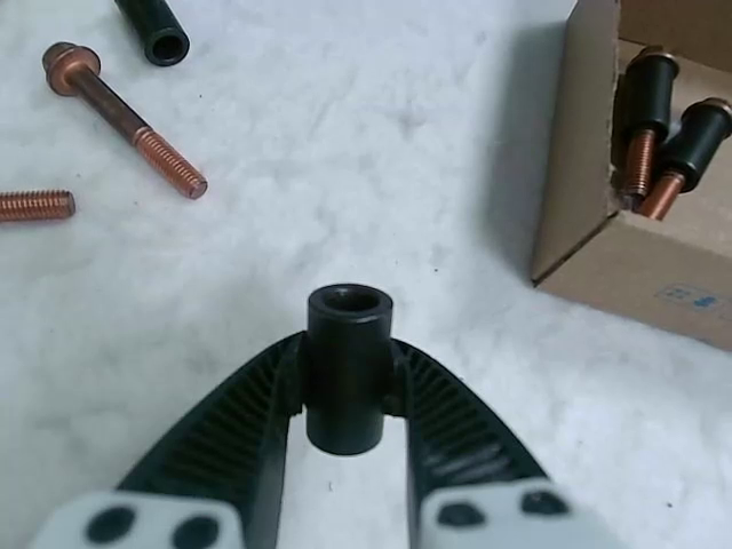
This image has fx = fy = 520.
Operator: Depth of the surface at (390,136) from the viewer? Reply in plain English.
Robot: Maybe 20.2 cm.
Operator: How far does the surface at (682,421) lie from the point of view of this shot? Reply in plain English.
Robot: 16.6 cm.
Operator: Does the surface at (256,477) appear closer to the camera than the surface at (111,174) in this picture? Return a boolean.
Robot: true
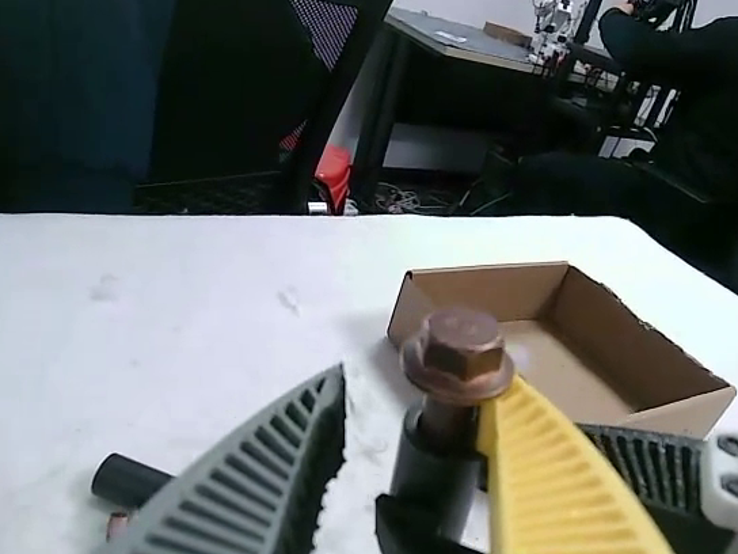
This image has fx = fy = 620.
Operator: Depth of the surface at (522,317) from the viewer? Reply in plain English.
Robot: Maybe 45.1 cm.
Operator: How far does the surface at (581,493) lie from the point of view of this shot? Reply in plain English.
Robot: 8.3 cm.
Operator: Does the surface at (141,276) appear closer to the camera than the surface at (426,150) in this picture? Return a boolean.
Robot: true
